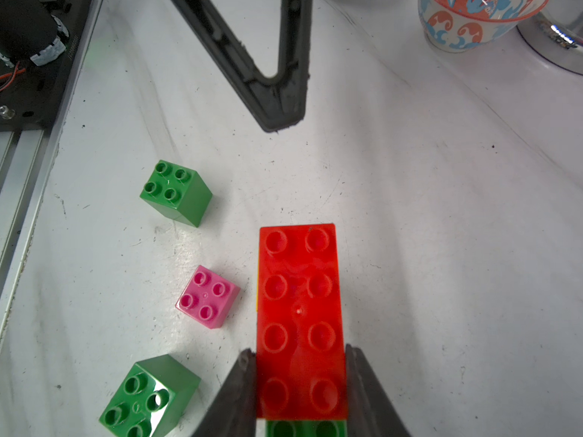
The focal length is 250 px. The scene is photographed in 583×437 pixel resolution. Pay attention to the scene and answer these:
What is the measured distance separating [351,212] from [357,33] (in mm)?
212

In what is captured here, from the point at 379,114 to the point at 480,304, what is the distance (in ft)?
0.600

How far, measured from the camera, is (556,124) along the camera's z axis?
0.800 ft

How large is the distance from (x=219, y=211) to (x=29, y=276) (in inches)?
6.17

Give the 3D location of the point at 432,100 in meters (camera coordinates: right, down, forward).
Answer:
(0.148, -0.114, 0.258)

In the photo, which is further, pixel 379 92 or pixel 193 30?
pixel 379 92

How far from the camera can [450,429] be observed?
0.165 m

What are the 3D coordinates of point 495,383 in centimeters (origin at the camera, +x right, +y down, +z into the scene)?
(14.6, 11.0, 17.3)

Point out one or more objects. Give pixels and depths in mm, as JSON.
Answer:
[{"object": "hidden green cube", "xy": [306, 431], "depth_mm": 84}]

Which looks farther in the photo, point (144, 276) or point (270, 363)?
point (144, 276)

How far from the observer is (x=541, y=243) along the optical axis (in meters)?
0.205

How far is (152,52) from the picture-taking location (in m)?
0.293

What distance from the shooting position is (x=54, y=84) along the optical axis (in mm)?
265

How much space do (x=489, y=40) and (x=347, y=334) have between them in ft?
0.956

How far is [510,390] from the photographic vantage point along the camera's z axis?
0.562ft

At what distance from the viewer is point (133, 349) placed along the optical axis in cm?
19.0

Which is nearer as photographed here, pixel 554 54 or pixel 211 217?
pixel 211 217

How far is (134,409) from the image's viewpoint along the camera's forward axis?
0.144 m
